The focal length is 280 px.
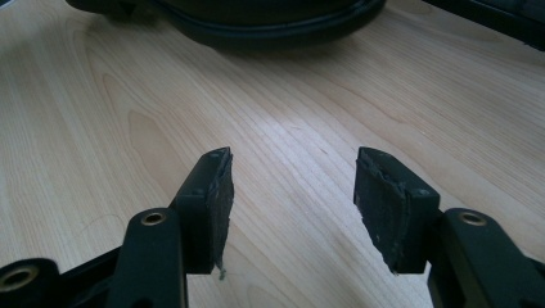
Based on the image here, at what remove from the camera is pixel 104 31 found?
27.4cm

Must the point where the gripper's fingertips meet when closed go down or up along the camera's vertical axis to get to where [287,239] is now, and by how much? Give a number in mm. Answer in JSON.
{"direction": "down", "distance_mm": 38}

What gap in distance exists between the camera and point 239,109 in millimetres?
198

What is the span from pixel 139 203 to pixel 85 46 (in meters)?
0.190

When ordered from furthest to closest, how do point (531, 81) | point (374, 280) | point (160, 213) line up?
point (531, 81)
point (374, 280)
point (160, 213)

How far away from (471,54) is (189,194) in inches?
8.13

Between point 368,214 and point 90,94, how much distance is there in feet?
0.805

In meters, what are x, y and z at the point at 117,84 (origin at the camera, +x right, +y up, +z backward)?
(-0.130, 0.060, -0.235)

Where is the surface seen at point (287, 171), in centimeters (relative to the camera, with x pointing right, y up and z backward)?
(1.0, -1.0, -16.9)

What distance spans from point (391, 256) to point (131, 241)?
0.220 ft

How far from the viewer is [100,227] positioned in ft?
0.572

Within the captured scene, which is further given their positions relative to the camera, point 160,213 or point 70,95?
point 70,95

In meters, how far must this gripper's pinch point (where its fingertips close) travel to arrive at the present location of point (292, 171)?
0.056

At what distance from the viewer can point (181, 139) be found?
195mm

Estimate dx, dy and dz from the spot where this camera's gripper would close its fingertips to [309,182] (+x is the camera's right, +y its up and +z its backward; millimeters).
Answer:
(13, -8, -51)

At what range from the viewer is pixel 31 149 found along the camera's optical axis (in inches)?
8.57

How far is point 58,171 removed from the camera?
202mm

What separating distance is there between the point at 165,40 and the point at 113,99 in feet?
0.232

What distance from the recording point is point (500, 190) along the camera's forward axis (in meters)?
0.142

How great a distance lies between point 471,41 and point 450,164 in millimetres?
98

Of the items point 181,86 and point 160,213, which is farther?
point 181,86

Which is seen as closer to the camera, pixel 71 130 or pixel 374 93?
pixel 374 93

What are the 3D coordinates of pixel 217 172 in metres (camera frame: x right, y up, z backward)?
(-0.016, -0.005, -0.083)

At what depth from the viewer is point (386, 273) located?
0.442ft

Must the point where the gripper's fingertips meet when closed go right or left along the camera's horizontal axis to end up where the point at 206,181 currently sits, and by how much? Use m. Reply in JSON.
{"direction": "left", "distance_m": 0.027}

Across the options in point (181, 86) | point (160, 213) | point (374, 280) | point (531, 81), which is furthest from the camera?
point (181, 86)

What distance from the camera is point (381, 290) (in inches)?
5.20
